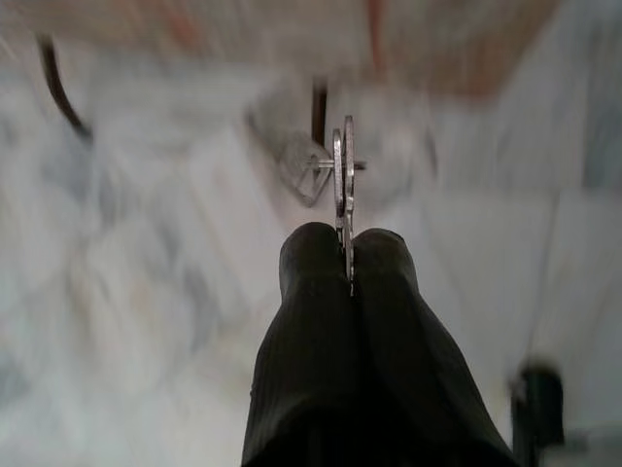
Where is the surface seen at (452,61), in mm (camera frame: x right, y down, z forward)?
(133, -163, 368)

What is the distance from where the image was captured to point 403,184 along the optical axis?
2.228ft

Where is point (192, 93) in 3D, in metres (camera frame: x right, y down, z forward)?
(-0.242, -0.283, 0.791)

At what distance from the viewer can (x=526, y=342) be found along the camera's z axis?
0.631 metres

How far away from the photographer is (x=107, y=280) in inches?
28.38

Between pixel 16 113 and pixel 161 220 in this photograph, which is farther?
pixel 16 113

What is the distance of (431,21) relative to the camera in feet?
1.069

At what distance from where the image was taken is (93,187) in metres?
0.776

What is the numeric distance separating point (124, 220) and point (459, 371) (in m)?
0.779

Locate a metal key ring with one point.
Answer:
(342,179)

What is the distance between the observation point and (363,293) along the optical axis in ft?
0.230

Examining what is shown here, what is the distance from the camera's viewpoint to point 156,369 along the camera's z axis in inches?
26.35

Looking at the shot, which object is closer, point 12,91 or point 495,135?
point 495,135

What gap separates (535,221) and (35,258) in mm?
935

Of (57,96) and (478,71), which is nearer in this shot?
(478,71)

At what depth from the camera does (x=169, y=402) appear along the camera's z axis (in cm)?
66.0

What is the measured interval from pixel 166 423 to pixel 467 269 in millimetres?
570

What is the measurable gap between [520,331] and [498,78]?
1.423 feet
